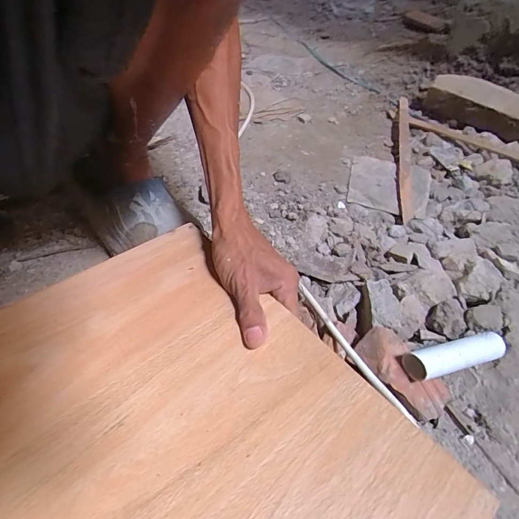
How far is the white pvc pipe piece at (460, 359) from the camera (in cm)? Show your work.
Edges: (404, 370), (505, 341)
Real size ≈ 11.7 cm
Apparent size = sqrt((505 - 404)^2 + (370 - 341)^2) = 105 px
Focal length ≈ 370 px
Distance from the camera = focal length * real size / apparent size = 370 * 11.7 / 105 = 41.2 cm
